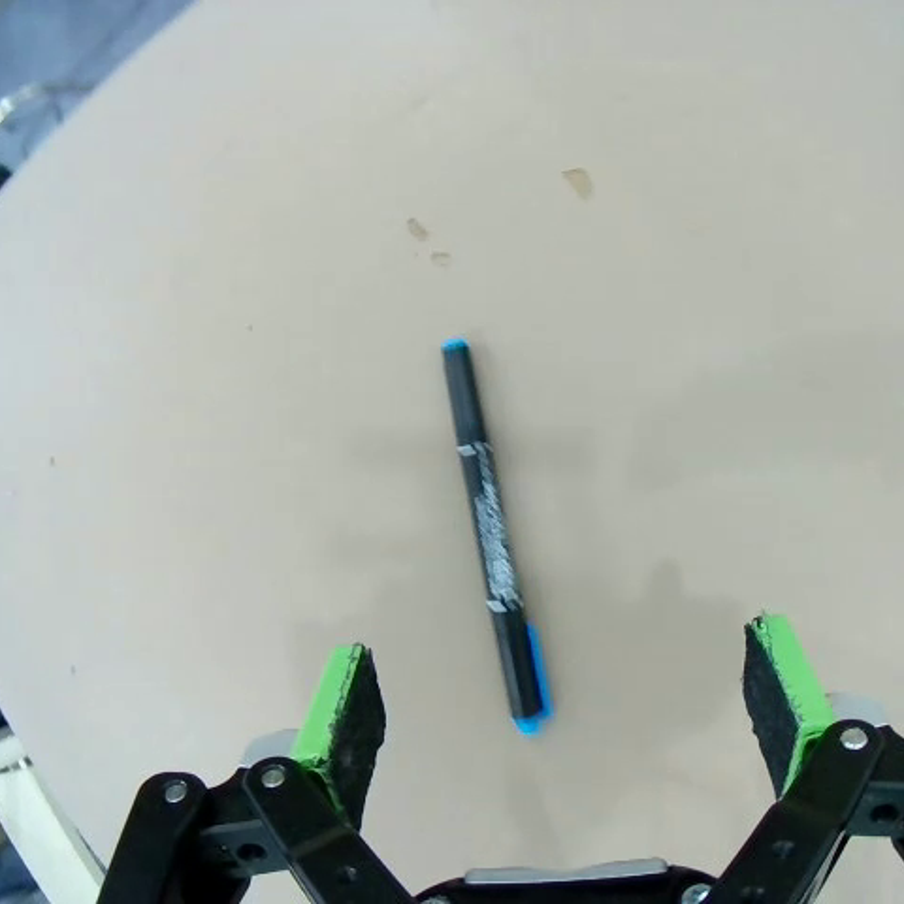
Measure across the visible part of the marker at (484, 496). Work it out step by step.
Actual size ≈ 13.4 cm
Endpoints: (449, 342), (537, 731)
Size in pixels = √((537 − 449)² + (731 − 342)²) = 399 px
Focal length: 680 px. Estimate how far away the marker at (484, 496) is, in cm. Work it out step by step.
Depth = focal length × actual size / size in pixels = 680 × 13.4 / 399 = 22.8 cm
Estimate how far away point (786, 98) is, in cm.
20.9
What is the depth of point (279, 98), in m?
0.23
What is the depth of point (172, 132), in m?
0.23
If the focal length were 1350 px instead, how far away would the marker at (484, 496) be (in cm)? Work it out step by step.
Depth = focal length × actual size / size in pixels = 1350 × 13.4 / 399 = 45.3 cm
